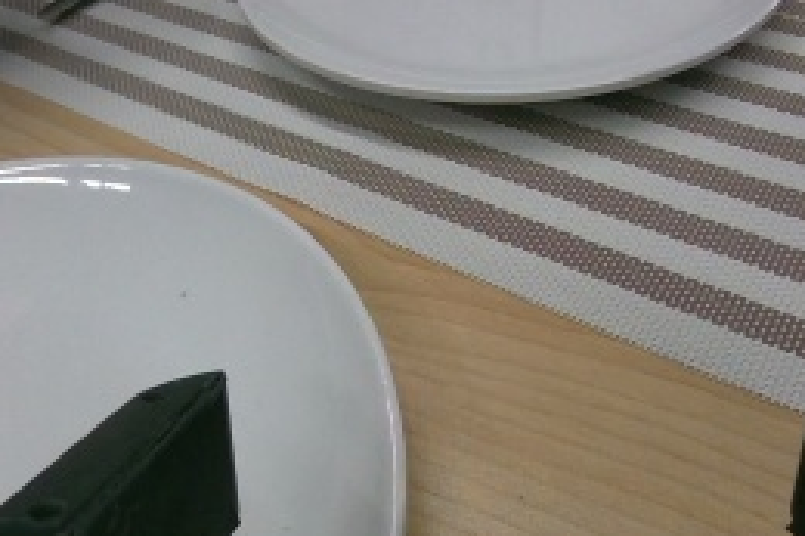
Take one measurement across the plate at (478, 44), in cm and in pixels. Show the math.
True size ≈ 14.2 cm
Opposite edges: (270, 44), (732, 44)
Apparent size = 732 − 270 = 462 px
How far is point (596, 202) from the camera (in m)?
0.188
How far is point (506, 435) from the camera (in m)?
0.148
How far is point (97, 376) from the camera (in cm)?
15.5
